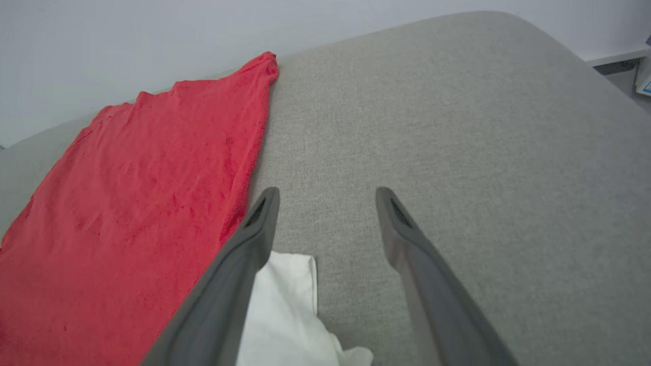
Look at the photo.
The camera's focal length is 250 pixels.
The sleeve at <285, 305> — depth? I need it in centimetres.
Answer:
Around 16.7 centimeters.
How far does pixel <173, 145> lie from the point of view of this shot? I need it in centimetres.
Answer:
30.2 centimeters.
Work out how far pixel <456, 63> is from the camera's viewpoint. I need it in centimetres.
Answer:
Approximately 28.2 centimeters.
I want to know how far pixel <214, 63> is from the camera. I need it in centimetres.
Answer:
Pixel <214, 63> sits about 57.1 centimeters away.
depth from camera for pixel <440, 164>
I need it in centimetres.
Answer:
Estimated at 20.9 centimeters.
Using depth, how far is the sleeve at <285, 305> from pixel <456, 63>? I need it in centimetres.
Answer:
I'd say 30.7 centimeters.
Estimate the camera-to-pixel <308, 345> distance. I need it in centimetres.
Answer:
Depth: 15.1 centimeters.
